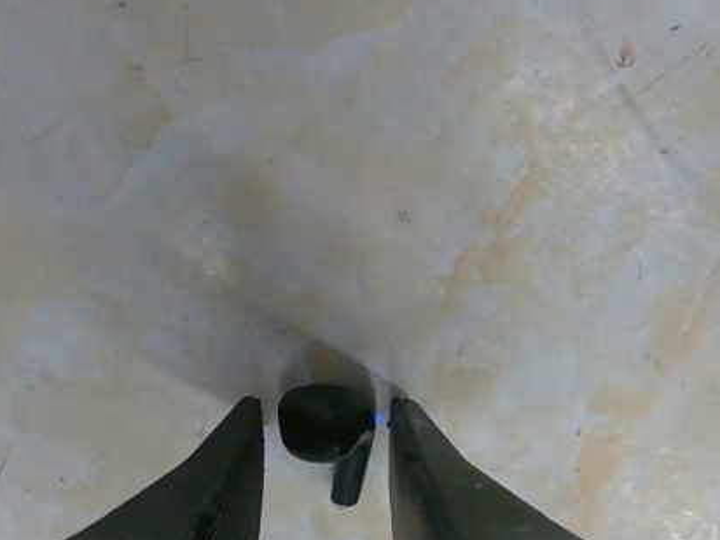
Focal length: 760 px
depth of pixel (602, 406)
about 6 in
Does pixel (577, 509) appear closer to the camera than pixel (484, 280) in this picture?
no
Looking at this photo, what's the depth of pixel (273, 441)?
about 6 in
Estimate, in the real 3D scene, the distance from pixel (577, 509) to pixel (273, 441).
about 3 in
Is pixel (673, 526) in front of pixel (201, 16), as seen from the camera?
no
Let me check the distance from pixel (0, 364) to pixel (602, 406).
about 5 in
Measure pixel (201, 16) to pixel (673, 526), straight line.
about 5 in
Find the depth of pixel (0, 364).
about 6 in
